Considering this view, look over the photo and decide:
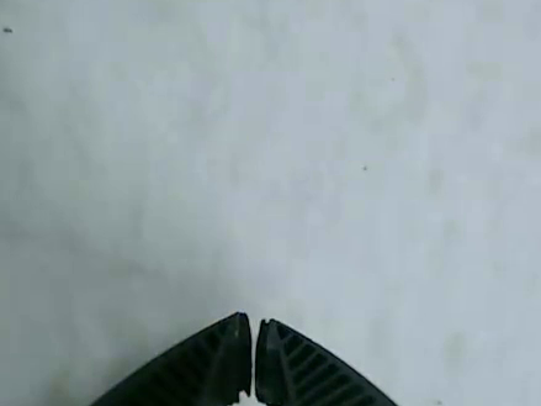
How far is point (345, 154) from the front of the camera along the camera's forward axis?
16.0 centimetres

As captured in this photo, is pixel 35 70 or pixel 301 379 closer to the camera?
pixel 301 379

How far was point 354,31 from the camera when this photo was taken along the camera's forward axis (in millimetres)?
164

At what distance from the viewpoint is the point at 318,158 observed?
0.520ft

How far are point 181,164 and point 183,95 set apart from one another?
0.062 ft

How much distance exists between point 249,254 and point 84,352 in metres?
0.050

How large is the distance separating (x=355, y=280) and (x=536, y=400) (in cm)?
6.5

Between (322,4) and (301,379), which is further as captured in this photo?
(322,4)

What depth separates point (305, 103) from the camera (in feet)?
0.523

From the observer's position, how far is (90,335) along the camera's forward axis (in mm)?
144

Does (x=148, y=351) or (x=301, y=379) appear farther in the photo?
(x=148, y=351)

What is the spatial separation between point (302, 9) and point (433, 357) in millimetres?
105

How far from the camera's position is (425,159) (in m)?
0.164

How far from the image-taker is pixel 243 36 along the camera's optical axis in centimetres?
15.8

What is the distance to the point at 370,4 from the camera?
165 mm

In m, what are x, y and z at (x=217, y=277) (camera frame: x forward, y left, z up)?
(0.151, 0.014, -0.020)

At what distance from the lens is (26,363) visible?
141mm

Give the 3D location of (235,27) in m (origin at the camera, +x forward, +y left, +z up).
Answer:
(0.158, 0.010, 0.048)

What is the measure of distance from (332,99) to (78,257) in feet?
0.269

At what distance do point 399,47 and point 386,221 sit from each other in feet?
0.166

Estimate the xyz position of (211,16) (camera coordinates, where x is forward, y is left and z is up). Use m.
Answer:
(0.157, 0.016, 0.051)
